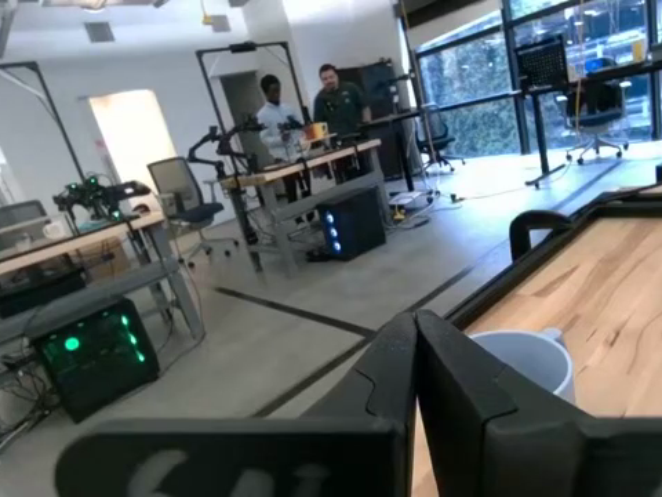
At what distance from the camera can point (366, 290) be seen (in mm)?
2870

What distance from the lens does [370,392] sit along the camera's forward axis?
66 millimetres

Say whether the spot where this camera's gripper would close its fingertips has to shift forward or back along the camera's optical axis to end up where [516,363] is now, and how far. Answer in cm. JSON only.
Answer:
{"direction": "forward", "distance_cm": 19.0}

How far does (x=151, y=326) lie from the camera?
128.00 inches

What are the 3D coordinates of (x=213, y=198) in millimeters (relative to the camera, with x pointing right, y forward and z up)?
(-1248, 4917, 537)

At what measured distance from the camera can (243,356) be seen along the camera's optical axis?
2.476m

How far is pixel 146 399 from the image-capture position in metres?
2.333

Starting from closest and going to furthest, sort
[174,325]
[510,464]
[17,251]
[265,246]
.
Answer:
[510,464] → [17,251] → [174,325] → [265,246]

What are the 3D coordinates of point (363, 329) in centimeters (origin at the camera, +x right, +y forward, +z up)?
(17.8, 237.6, -43.1)

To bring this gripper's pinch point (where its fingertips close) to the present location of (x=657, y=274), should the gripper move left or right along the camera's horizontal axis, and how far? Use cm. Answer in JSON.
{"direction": "right", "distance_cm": 36.2}

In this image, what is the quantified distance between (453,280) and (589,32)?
331.0cm

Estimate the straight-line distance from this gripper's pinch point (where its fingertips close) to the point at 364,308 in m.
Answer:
2.542

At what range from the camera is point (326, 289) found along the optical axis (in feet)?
10.155

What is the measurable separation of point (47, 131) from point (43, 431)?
2958 millimetres

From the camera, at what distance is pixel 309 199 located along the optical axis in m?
3.514

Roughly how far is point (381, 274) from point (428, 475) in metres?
2.798

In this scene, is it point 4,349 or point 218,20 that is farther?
point 218,20

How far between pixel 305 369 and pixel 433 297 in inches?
33.23

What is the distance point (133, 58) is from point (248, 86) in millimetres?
1132

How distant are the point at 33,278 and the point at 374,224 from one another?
7.616ft

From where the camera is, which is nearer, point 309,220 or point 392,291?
point 392,291

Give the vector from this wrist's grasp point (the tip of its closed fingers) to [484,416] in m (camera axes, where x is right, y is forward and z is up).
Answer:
(0.001, -0.050, -0.002)

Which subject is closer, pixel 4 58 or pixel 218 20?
pixel 4 58

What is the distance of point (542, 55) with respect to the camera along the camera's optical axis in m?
3.642

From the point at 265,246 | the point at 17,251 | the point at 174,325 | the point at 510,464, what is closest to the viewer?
the point at 510,464

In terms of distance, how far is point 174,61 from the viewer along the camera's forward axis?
188.16 inches

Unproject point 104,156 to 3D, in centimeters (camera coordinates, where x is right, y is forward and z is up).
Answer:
(-213.9, 442.9, 86.9)
